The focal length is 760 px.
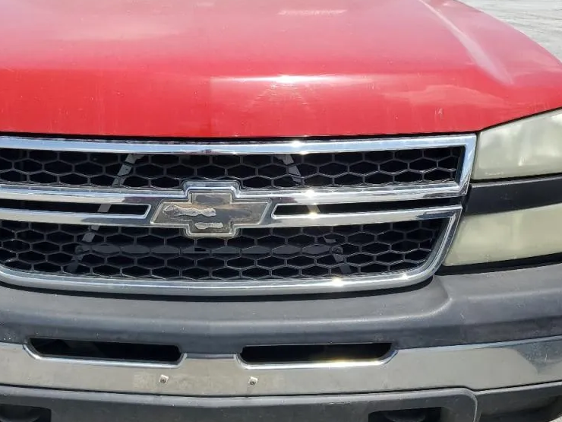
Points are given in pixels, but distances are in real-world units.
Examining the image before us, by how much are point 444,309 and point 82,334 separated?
2.68 ft

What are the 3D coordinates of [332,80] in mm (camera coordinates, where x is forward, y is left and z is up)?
(1732, -116, 296)

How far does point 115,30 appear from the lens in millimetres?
1925

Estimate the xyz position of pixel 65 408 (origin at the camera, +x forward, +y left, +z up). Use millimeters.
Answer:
(1720, 485, -444)

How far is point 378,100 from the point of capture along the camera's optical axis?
5.70 ft

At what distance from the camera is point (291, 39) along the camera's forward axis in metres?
1.91

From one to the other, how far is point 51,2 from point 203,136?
3.13 ft

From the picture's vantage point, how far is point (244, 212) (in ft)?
5.65

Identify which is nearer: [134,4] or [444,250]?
[444,250]

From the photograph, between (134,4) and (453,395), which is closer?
(453,395)

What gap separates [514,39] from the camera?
220 cm

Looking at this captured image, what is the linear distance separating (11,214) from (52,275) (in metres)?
0.17

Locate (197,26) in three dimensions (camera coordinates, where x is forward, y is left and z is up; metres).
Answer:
(1.96, 0.22, 0.48)

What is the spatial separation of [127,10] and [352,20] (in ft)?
2.11

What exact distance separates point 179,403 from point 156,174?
511 millimetres

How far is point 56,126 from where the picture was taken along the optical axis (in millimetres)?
1661

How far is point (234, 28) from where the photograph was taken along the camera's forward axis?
1.96 metres

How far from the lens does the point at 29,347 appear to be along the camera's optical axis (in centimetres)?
170

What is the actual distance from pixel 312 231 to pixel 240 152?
28 centimetres

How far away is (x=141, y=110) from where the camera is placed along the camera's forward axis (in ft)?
5.44

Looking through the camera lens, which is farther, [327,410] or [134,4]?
[134,4]
